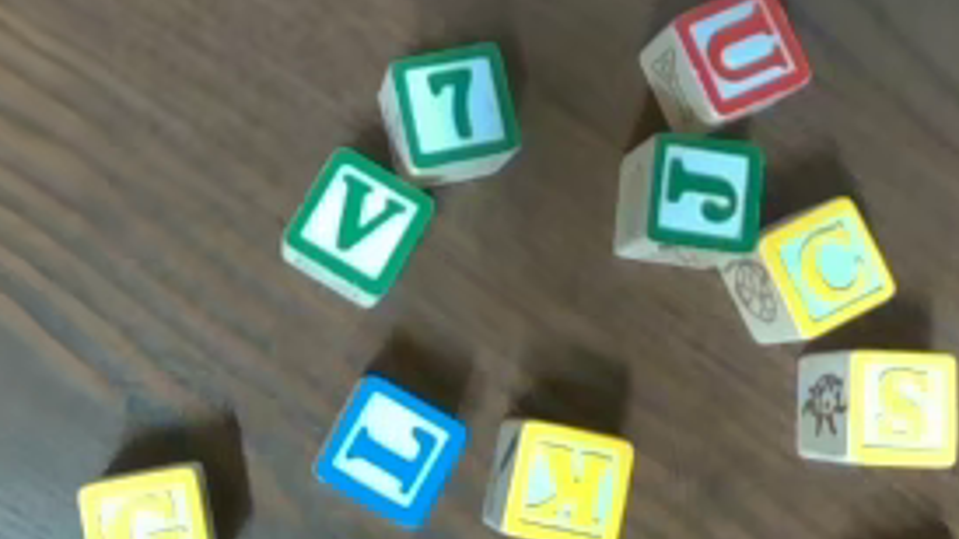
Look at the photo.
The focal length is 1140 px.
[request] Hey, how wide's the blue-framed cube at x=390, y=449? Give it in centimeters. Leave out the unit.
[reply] 3.2
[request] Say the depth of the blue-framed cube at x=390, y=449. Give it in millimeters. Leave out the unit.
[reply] 290
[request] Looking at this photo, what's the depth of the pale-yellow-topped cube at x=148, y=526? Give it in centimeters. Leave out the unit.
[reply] 28.6
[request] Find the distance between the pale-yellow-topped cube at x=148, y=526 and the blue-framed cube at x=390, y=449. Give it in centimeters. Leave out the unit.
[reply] 6.4
